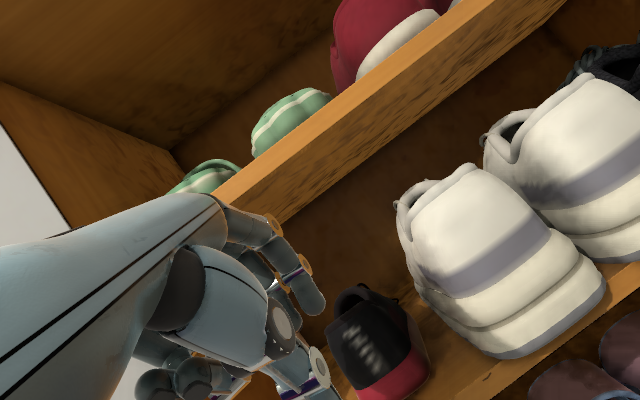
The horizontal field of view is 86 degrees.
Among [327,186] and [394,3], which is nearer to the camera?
[394,3]

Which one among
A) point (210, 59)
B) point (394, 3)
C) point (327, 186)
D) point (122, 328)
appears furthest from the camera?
point (327, 186)

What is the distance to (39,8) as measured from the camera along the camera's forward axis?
264 mm

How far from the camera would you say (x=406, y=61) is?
0.242m

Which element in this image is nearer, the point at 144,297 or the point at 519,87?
the point at 144,297

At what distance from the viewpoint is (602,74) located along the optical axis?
301 millimetres

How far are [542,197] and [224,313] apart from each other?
0.828 feet

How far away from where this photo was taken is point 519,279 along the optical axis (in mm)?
209

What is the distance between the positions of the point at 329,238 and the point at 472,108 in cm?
30.3

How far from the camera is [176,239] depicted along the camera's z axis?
4.07 inches

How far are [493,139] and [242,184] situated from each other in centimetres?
22.1

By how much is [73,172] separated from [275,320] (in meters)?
0.264

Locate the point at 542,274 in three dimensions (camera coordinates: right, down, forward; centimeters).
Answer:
(13.3, 4.5, 20.7)

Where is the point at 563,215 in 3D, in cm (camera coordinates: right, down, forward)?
(17.3, 1.1, 24.6)

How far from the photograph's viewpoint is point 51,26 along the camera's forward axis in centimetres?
28.2

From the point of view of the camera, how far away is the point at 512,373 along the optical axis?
8.81 inches

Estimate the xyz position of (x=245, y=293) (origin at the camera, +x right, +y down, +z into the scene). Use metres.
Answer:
(-0.024, 0.030, 0.112)

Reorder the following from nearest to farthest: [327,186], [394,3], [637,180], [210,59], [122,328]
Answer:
1. [122,328]
2. [637,180]
3. [394,3]
4. [210,59]
5. [327,186]

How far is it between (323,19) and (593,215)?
46.1cm

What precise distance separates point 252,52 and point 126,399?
0.434 meters

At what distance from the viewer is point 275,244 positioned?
0.670 ft

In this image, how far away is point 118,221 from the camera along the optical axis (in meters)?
0.094

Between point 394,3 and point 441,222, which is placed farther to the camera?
point 394,3
